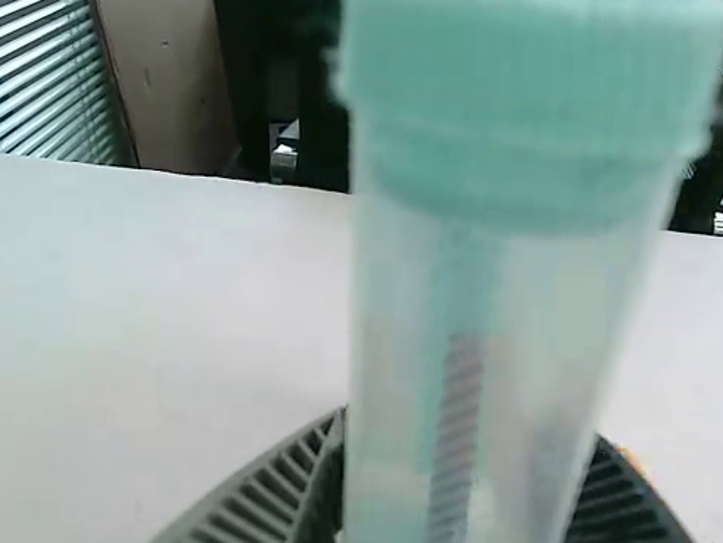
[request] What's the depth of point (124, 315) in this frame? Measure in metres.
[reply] 0.350 m
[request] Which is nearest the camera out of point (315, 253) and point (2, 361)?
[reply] Point (2, 361)
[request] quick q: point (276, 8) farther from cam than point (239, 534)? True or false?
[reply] True
